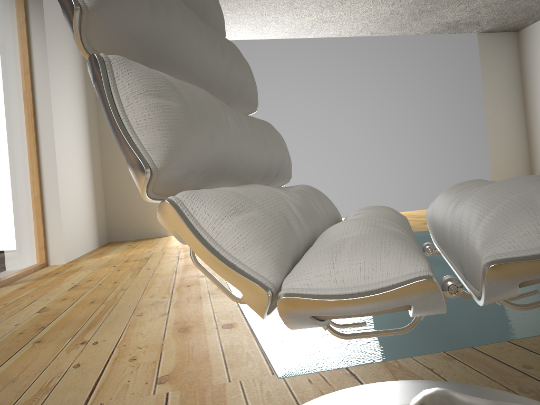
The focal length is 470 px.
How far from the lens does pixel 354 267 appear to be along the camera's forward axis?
0.36m

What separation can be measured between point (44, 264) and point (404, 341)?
318cm

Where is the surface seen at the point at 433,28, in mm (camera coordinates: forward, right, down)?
(6361, 2228, -2174)

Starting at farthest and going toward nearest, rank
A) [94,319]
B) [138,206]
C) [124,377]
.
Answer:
[138,206] > [94,319] > [124,377]

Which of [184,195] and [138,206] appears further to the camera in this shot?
[138,206]

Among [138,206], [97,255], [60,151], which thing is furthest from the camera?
[138,206]

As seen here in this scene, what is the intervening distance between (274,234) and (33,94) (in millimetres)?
3814

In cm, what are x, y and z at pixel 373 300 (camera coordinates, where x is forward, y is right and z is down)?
(35, 8, 8)

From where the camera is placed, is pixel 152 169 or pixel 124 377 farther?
pixel 124 377

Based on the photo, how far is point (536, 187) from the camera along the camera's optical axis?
0.38 m

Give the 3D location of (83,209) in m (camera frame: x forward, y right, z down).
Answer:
(4.49, -1.79, 0.20)

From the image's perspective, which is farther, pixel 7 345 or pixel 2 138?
pixel 2 138

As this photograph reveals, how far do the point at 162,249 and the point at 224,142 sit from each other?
3763 mm

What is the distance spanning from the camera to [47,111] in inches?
144

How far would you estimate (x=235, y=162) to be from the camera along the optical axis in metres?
0.57

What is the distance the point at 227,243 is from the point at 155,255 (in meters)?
3.43

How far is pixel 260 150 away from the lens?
669 mm

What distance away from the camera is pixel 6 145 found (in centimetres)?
305

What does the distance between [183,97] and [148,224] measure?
5570 millimetres

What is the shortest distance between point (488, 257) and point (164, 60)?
0.42 m

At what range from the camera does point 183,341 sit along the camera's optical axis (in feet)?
4.27

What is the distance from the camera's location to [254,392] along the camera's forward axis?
3.00ft

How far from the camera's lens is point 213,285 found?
212cm
